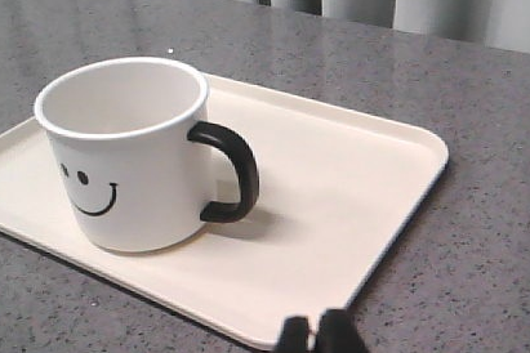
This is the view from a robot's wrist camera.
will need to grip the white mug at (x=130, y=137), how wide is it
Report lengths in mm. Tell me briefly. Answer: Close to 89mm.
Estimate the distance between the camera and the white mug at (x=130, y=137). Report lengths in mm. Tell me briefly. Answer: Roughly 322mm.
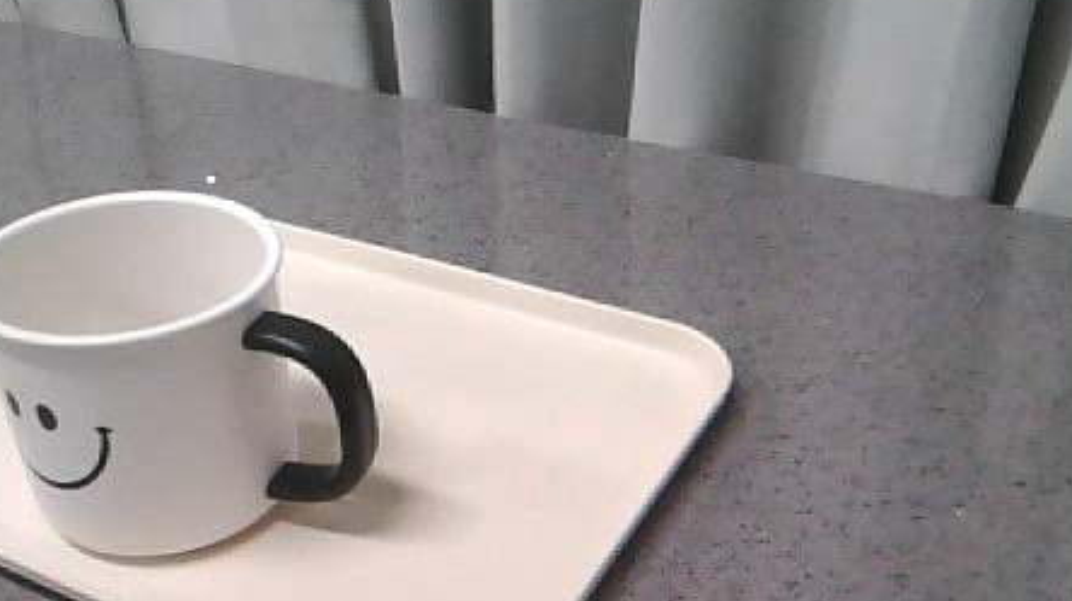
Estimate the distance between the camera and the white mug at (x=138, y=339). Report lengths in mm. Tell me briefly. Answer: Roughly 321mm.
